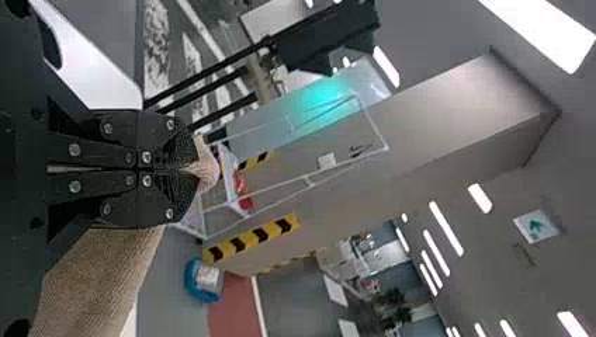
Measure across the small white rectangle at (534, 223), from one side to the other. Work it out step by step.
Physical size ≈ 23.0 cm
Edges: (530, 212), (541, 239)
Apparent size = √((541 − 530)² + (239 − 212)²) = 29 px
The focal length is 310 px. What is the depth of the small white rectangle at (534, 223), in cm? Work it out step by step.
Distance = focal length × physical size / apparent size = 310 × 23.0 / 29 = 245.9 cm
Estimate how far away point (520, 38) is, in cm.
205.9
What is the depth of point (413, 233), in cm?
1019.0
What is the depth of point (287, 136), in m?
2.572
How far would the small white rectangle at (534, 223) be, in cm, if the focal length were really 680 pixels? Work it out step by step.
Distance = focal length × physical size / apparent size = 680 × 23.0 / 29 = 539.3 cm
